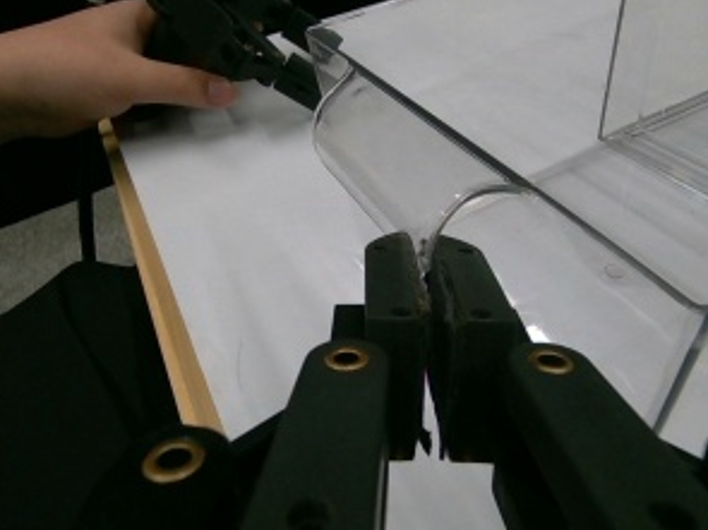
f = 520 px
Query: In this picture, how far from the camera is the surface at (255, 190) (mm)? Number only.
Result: 288
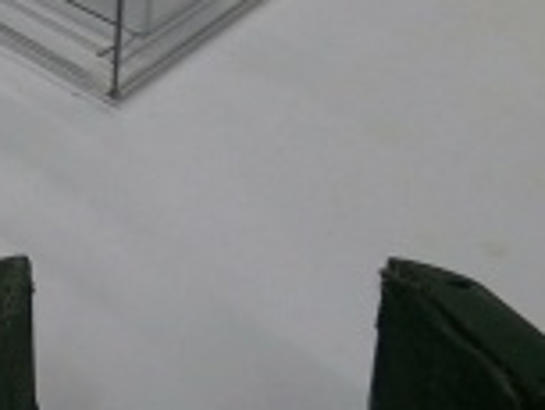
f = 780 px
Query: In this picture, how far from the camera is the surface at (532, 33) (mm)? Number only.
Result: 272
